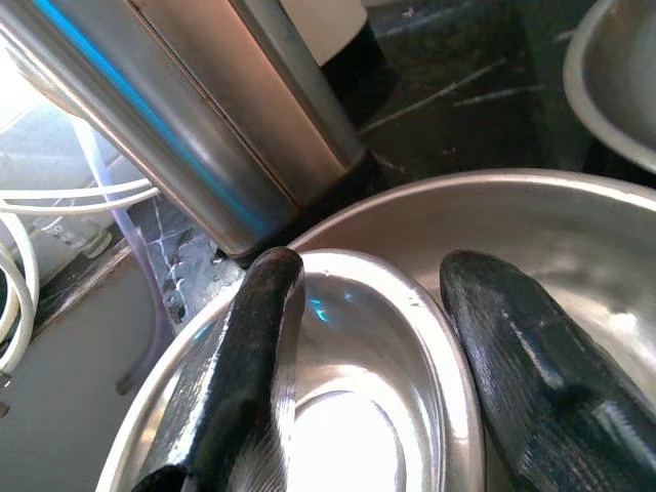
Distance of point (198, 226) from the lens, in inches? 9.4 in
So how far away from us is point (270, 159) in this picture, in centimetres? 21.8 cm
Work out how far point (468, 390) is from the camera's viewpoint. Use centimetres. 7.8 cm
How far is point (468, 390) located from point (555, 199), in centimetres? 7.4 cm
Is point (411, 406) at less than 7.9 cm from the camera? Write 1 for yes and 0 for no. 0
